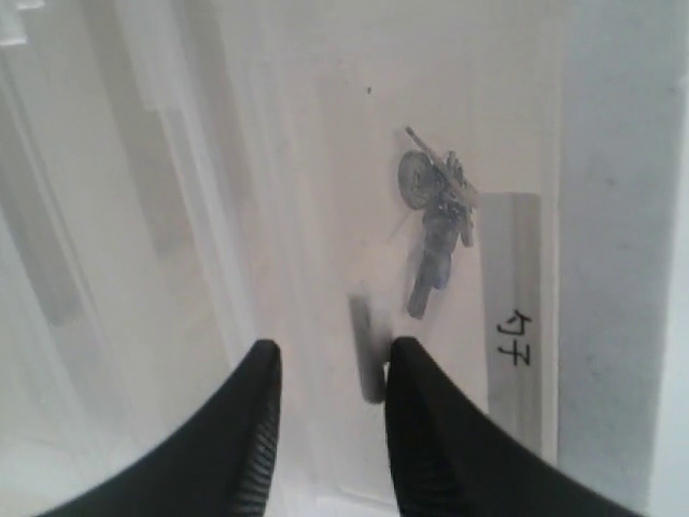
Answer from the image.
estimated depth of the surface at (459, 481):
6.7 cm.
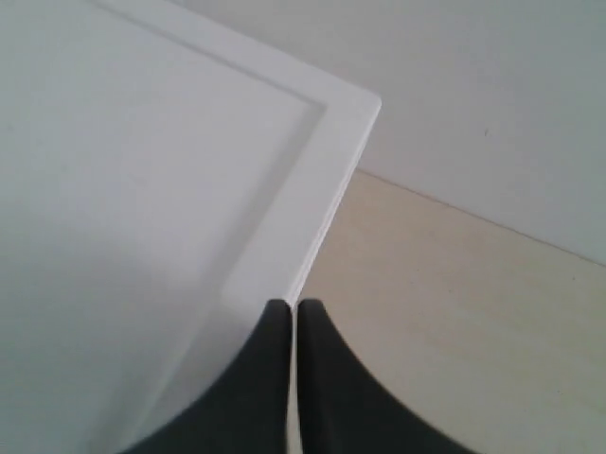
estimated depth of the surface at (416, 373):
38.5 cm.
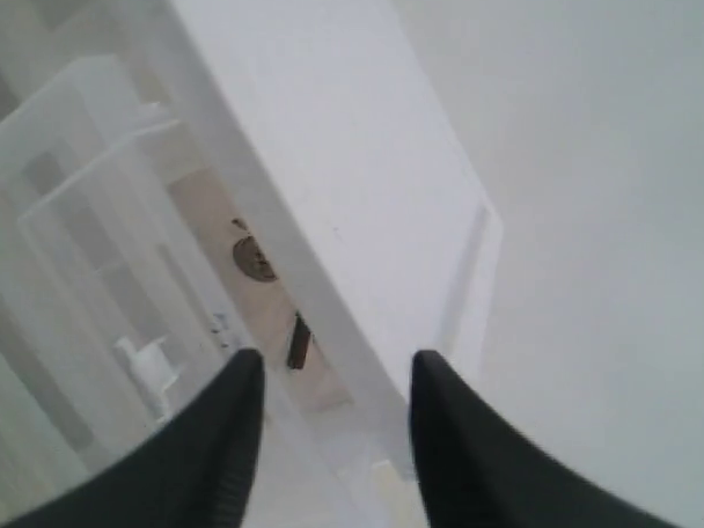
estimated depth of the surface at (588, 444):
62.1 cm.
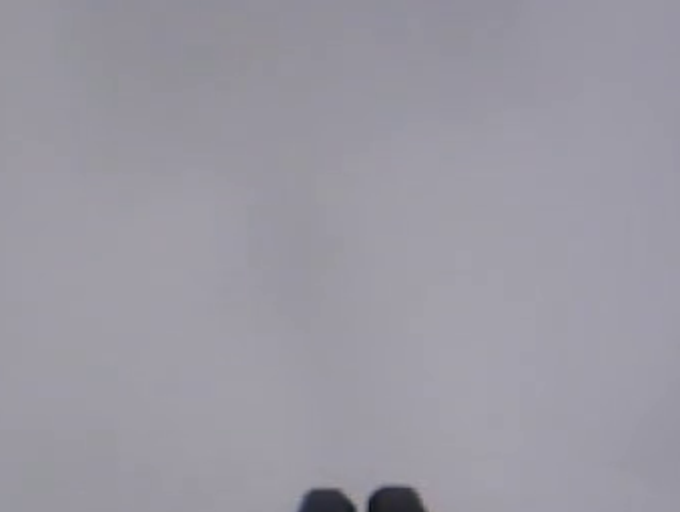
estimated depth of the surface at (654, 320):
64.8 cm.
